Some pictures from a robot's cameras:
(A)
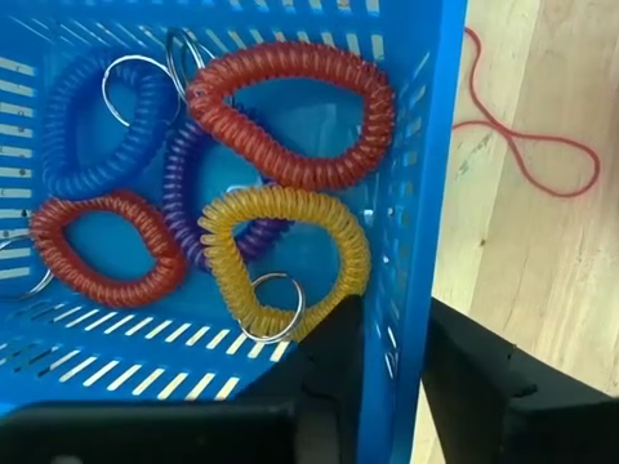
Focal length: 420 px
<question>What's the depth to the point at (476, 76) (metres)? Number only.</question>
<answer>0.243</answer>
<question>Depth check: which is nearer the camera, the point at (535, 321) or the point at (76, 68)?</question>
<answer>point at (76, 68)</answer>
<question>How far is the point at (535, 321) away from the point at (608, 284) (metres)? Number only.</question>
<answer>0.049</answer>
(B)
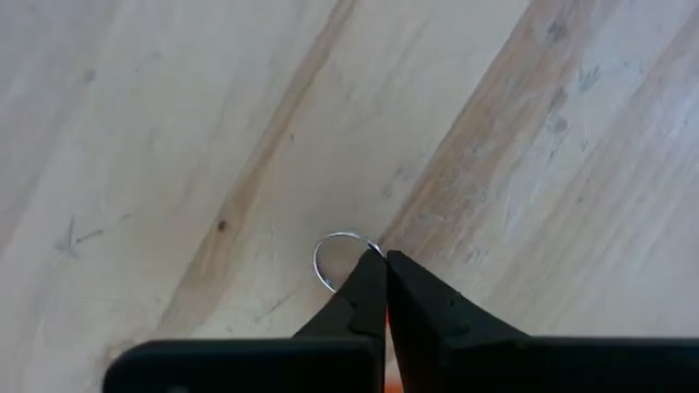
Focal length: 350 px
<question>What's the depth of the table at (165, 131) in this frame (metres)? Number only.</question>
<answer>0.096</answer>
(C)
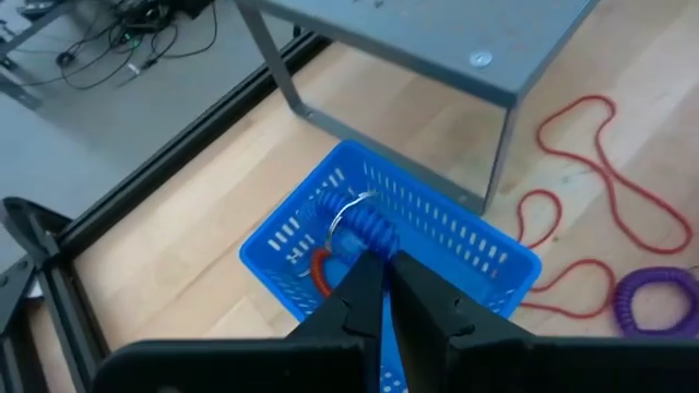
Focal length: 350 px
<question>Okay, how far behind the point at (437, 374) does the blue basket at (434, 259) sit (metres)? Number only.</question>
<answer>0.194</answer>
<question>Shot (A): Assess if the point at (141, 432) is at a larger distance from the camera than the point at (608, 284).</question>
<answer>nope</answer>
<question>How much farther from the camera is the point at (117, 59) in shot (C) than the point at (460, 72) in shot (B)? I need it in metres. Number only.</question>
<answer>2.002</answer>
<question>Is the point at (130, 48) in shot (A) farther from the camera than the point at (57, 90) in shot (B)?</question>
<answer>yep</answer>
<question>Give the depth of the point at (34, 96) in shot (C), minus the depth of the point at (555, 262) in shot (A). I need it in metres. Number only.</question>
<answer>1.882</answer>
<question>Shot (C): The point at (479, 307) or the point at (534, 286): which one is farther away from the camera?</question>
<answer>point at (534, 286)</answer>
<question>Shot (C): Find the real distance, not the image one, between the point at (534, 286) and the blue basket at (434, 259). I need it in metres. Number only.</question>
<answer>0.067</answer>
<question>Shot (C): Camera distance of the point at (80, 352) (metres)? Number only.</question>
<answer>0.274</answer>
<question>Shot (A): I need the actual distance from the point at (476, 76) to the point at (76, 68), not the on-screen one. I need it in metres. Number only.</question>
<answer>0.215</answer>
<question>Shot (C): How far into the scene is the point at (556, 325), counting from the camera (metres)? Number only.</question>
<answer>0.223</answer>
